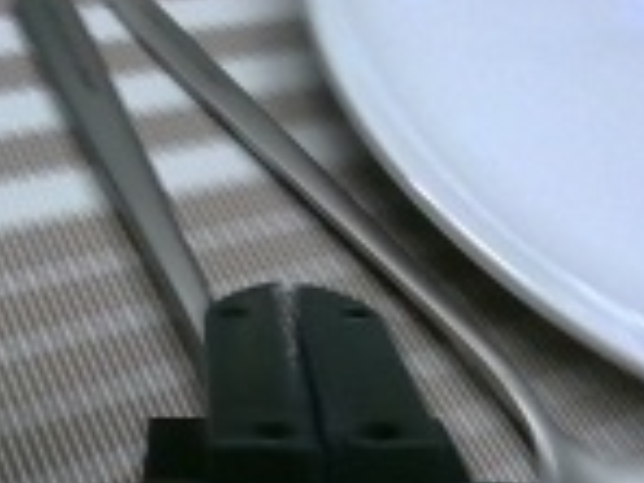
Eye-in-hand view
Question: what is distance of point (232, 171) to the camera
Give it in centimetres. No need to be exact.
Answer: 19 centimetres.

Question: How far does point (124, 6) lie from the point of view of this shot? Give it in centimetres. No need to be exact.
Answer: 21 centimetres.

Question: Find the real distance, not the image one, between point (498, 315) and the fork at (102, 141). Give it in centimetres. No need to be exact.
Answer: 8 centimetres.

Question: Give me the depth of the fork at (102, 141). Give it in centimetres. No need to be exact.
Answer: 18 centimetres.

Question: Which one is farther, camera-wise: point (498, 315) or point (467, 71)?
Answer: Point (467, 71).

